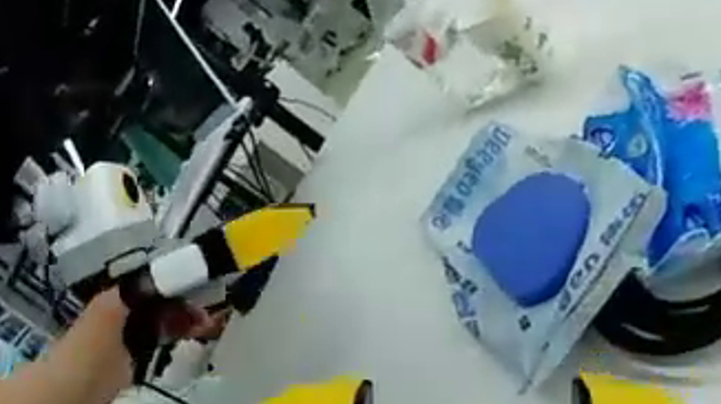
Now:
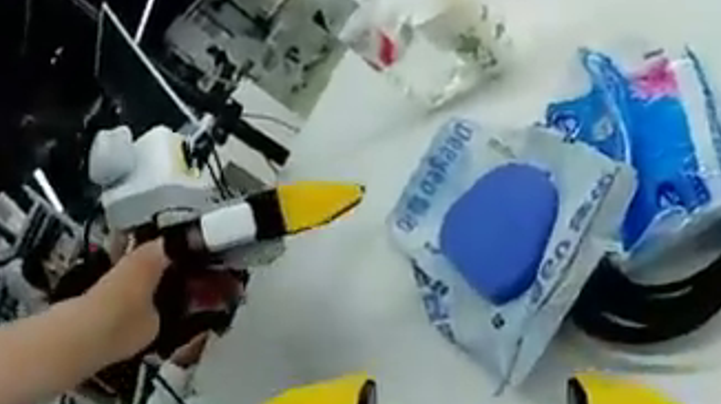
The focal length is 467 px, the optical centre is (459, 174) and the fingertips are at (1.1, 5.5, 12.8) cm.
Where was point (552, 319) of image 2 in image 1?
[577, 326]
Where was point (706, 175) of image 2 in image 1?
out of view
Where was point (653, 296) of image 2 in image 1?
[673, 312]
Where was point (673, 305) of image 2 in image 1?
[691, 321]
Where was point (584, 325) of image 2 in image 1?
[607, 334]
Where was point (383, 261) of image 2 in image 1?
[415, 256]
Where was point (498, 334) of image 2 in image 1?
[524, 336]
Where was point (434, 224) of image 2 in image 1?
[468, 224]
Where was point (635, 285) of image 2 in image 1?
[657, 300]
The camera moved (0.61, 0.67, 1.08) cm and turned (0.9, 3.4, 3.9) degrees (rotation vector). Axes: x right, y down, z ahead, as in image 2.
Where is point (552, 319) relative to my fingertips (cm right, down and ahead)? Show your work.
In image 1: (577, 326)
Lens distortion: small
Corrected for the turn = (577, 326) rotated by (-0.9, -3.4, -3.9) degrees = (559, 325)
Parallax in x = 559 − 552 = 7 px, too small to triangulate
Depth by eye ≈ 17.1 cm
Right of the camera ≈ 3.6 cm
Down from the camera ≈ 5.6 cm
Offset = (right, down, depth) − fingertips = (3.6, 5.6, 17.1) − (1.1, 5.5, 12.8) = (2.5, 0.1, 4.3) cm
Between the fingers? no
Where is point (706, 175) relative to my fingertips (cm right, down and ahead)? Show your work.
In image 1: out of view, so can't triangulate
Depth by eye ≈ 17.7 cm
Right of the camera ≈ 10.4 cm
Down from the camera ≈ 0.1 cm
Offset = (right, down, depth) − fingertips = (10.4, 0.1, 17.7) − (1.1, 5.5, 12.8) = (9.3, -5.4, 4.9) cm
Between the fingers? no
